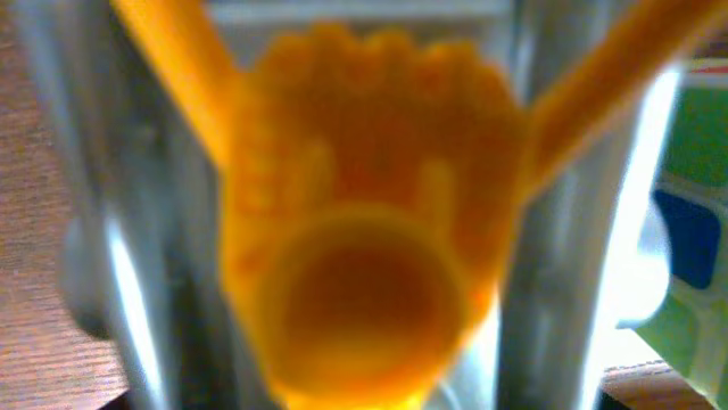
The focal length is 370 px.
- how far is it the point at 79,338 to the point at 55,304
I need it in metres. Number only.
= 0.012
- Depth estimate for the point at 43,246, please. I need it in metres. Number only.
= 0.099
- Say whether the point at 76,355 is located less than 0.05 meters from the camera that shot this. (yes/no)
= no
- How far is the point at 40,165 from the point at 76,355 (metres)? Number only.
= 0.059
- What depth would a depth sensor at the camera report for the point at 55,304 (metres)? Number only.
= 0.105
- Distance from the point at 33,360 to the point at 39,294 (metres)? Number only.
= 0.025
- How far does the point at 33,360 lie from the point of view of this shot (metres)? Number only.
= 0.112
